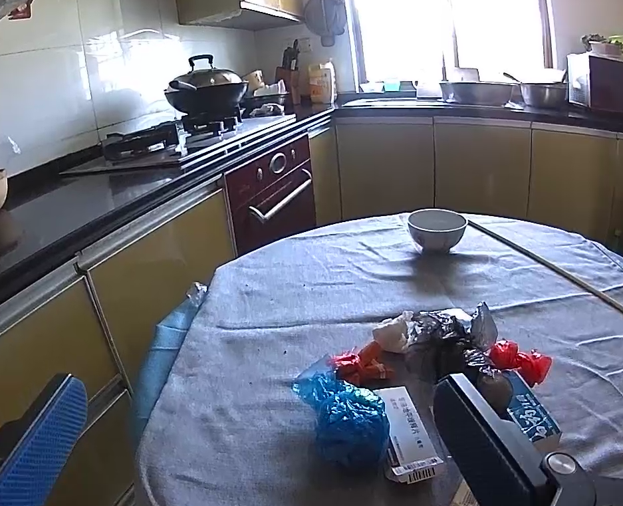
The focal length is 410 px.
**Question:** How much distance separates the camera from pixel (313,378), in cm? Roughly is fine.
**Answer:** It's roughly 42cm from the lens.

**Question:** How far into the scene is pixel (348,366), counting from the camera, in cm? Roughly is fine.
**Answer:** It's 43cm away.

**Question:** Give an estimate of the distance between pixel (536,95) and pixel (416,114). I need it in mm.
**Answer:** They're about 680mm apart.

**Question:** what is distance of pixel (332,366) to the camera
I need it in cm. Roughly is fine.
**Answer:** Its depth is about 42cm.

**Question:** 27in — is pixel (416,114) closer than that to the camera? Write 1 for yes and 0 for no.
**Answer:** 0

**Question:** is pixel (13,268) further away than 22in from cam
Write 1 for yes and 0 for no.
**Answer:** 0

